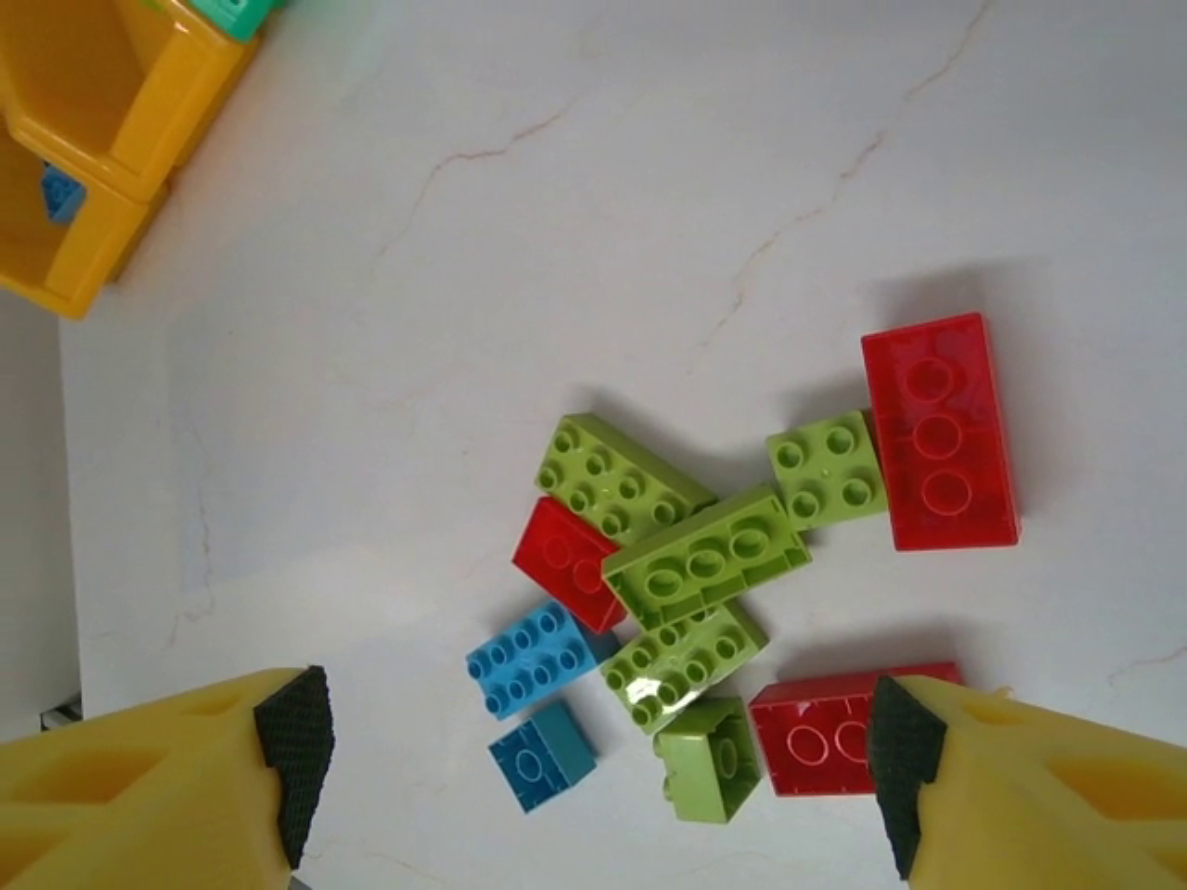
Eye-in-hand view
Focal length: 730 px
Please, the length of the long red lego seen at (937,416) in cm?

6.3 centimeters

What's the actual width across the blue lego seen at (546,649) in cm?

3.0 centimeters

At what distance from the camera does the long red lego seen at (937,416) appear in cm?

20.3 centimeters

